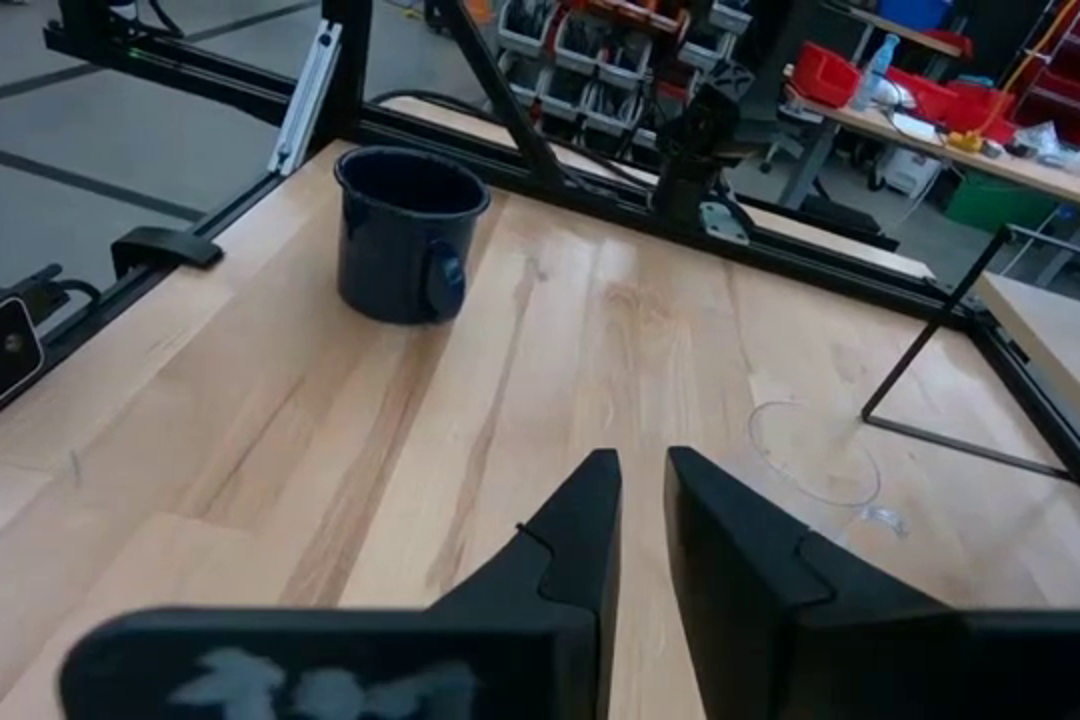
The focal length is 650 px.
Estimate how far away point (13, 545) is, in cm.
26.1
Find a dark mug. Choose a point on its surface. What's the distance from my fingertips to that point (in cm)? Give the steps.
Where the fingertips would meet: pixel (639, 473), depth ≈ 10.9 cm
Dark mug: pixel (417, 297), depth ≈ 42.9 cm
Ahead = object depth - fingertip depth = 42.9 - 10.9 = 32.0 cm
Right of the fingertips ≈ -11.6 cm
Down from the fingertips ≈ -6.2 cm
Total distance = √(ahead² + right² + down²) = √(32.0² + (-11.6)² + (-6.2)²) = 34.6 cm
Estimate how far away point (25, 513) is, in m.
0.272
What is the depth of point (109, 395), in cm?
33.0
